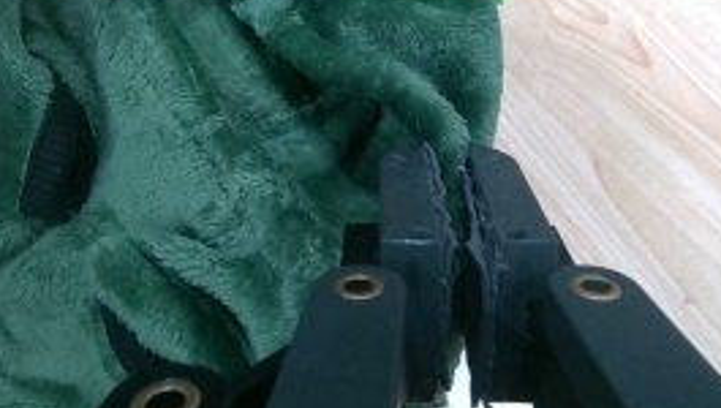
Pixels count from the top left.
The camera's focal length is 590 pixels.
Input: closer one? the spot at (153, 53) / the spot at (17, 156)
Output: The spot at (153, 53).
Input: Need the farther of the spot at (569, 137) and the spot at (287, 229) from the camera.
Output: The spot at (569, 137).
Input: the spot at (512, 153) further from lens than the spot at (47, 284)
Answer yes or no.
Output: Yes.
